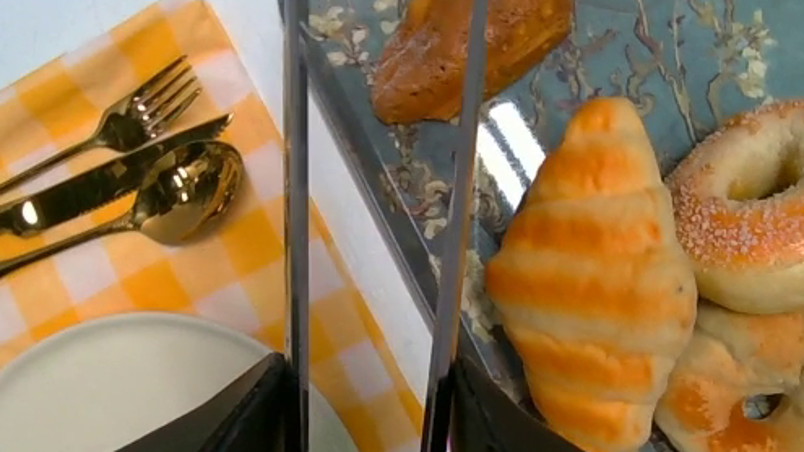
Prompt: How far left/right must the TCP travel to sit in line with the white plate at 116,376?
Response: left: 0.127 meters

Prompt: Can you confirm the jaws are lined up with the bread at 588,275 to within 0.043 meters? Yes or no?
Response: no

Prompt: How big is the gap between the gripper tips and the patterned tray at 718,7?
Response: 0.251 meters

Prompt: Tell me which way, left or right, the TCP should go for the gold fork at 138,117.
Response: left

Prompt: How deep is the bread at 588,275 relative to the fingertips, in the gripper's pointing direction?
Response: 0.064 meters

Prompt: Along the tool's pointing axis, how far past the tip is the gold fork at 138,117?
Response: 0.174 meters

